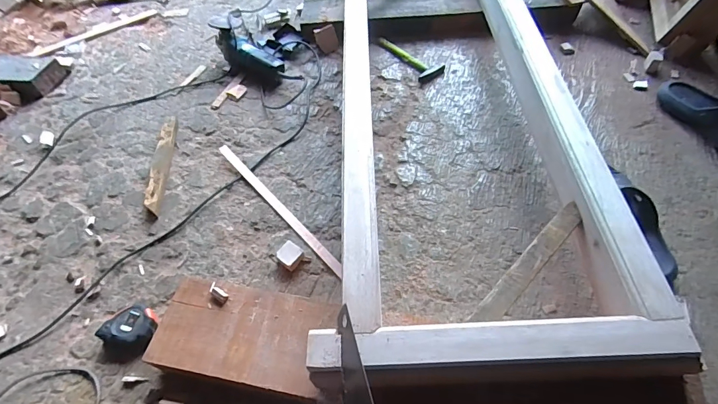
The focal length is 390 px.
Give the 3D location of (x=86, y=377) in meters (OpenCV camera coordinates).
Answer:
(-0.469, 0.301, 0.678)

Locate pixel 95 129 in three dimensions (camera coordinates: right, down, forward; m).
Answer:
(-0.701, -0.193, 1.046)

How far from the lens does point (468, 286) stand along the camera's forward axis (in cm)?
72.4

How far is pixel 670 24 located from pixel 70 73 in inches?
67.37

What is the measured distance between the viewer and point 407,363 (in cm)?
49.1

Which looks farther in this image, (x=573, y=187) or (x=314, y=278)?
(x=314, y=278)

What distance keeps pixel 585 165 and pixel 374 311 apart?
42.5cm

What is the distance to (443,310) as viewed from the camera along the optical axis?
70.6cm

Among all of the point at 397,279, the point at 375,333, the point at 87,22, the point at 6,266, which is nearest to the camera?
the point at 375,333

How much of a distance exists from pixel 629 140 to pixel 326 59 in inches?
31.76

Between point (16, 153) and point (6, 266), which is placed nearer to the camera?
point (6, 266)

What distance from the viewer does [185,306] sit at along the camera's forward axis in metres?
0.678

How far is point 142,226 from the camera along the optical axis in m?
0.858

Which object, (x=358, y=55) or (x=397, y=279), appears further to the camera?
(x=358, y=55)

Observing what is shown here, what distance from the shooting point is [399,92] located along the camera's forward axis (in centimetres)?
106.2

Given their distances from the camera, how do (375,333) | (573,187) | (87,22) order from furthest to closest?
(87,22), (573,187), (375,333)

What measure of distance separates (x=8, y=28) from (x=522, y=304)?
1792 mm

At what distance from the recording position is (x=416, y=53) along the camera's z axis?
3.772 feet

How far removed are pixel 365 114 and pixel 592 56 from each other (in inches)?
28.98

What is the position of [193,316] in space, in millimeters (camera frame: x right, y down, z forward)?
(-281, 195, 667)

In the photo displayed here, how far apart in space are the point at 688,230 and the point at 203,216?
3.211 ft

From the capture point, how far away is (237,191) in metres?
0.895

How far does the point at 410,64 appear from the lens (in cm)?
112.3
